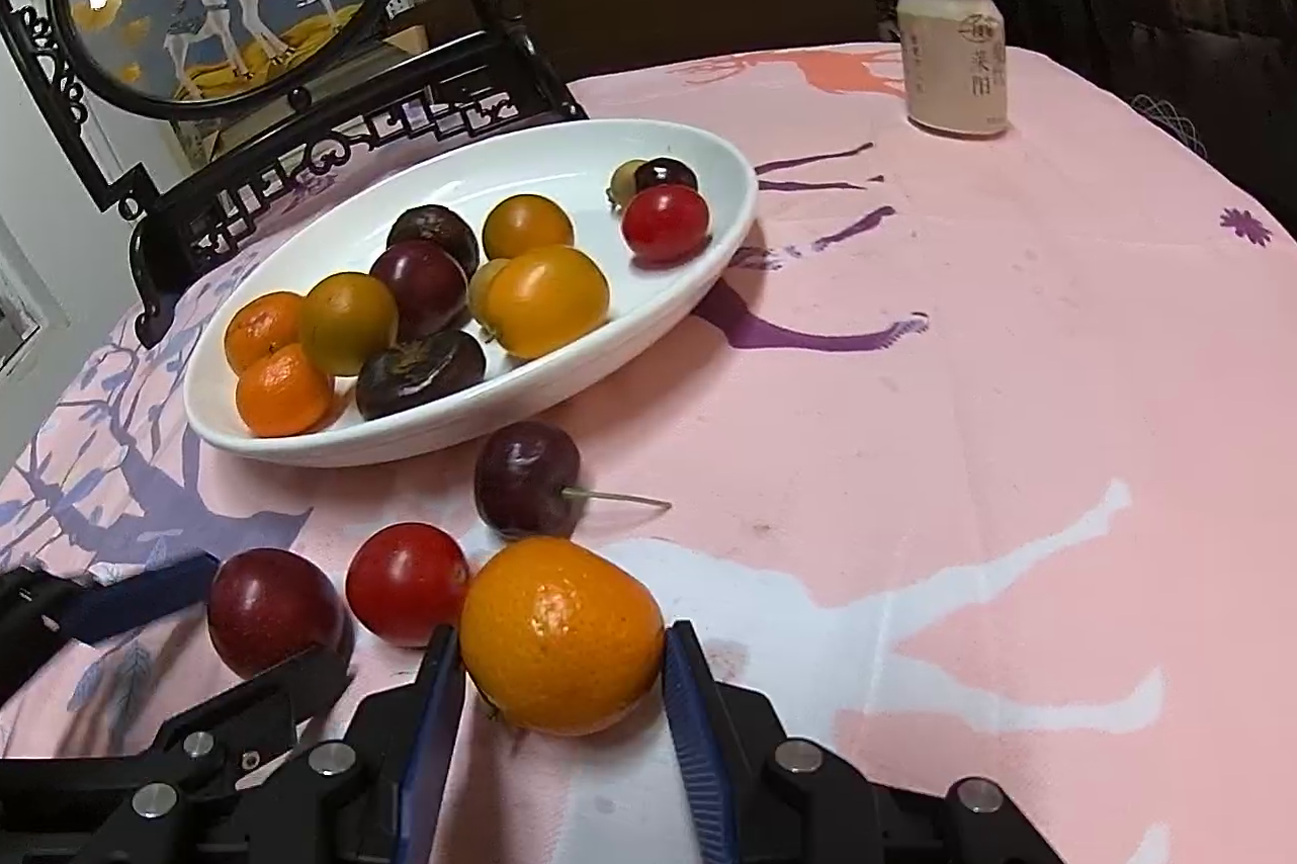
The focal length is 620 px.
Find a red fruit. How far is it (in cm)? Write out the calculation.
Position in the image: (411, 573)
Edges: (391, 642), (422, 524)
Apparent span = sqrt((422 - 391)^2 + (642 - 524)^2) = 122 px
True span ≈ 2.9 cm
Distance from the camera = focal length * true span / apparent span = 620 * 2.9 / 122 = 14.7 cm
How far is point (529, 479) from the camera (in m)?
0.152
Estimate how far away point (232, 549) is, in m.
0.202
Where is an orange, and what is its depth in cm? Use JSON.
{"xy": [563, 636], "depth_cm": 10.6}
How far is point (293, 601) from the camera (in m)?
0.143
